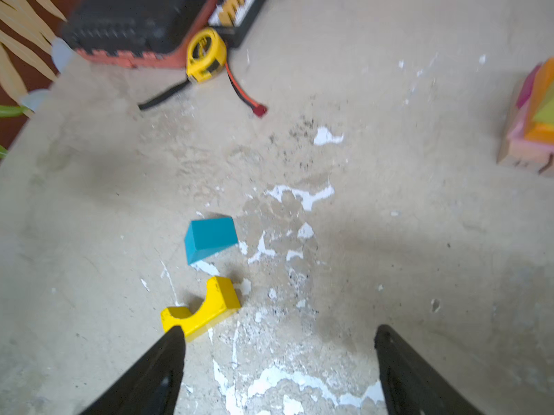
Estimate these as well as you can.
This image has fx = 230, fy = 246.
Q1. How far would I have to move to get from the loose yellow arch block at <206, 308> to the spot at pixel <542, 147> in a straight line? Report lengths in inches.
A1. around 10.7 in

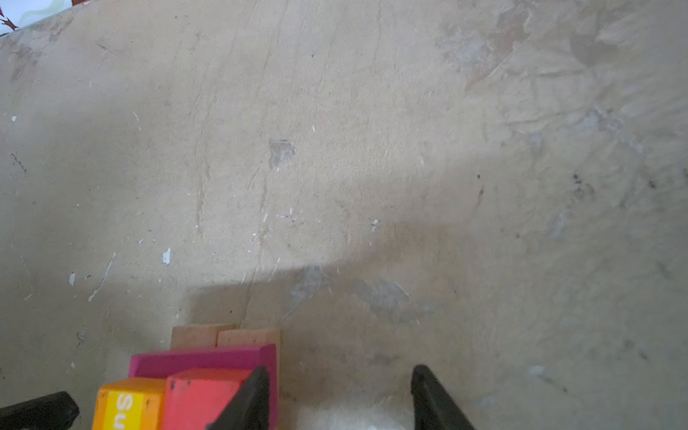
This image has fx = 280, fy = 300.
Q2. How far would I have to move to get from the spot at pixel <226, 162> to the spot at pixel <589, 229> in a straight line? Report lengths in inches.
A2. around 7.0 in

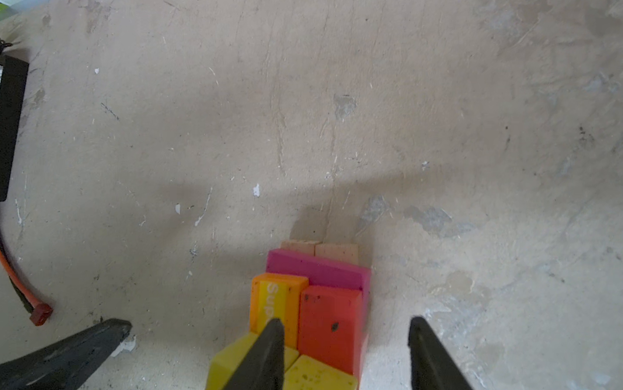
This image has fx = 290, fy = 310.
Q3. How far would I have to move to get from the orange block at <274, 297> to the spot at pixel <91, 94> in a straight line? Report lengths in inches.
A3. around 10.8 in

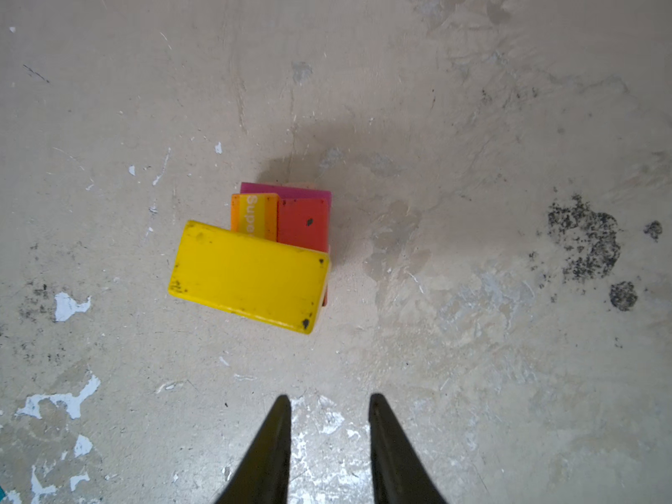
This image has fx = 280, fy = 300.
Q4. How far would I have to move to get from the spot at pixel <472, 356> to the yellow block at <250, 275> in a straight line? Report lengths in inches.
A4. around 6.7 in

